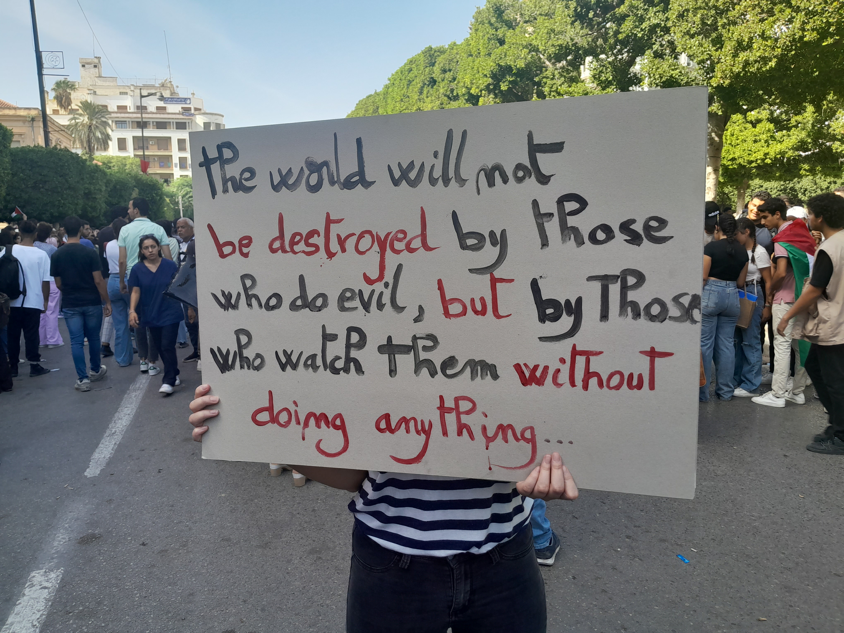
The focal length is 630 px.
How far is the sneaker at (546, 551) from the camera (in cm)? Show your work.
Edges: (552, 531), (552, 565)
Real size parallel to the image plane ≈ 16.7 cm
Size in the image = 565 − 531 = 34 px
Depth = focal length × real size ÷ size in the image = 630 × 16.7 ÷ 34 = 309.4 cm
